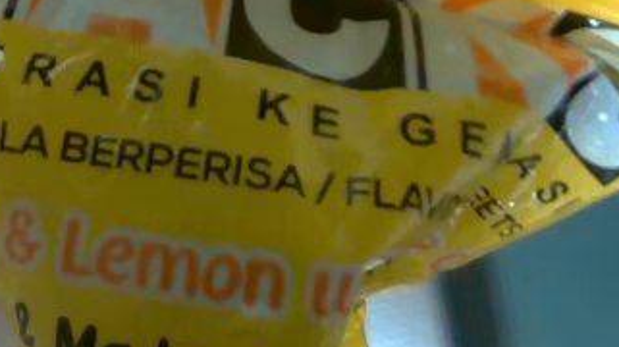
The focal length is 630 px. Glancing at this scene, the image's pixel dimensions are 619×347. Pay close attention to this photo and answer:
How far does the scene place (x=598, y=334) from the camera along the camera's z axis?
31.8 centimetres

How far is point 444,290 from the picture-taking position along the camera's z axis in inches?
12.19

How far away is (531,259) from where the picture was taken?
311 millimetres

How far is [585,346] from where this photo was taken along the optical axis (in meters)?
0.318

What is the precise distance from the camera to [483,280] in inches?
12.20

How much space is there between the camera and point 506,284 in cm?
31.1
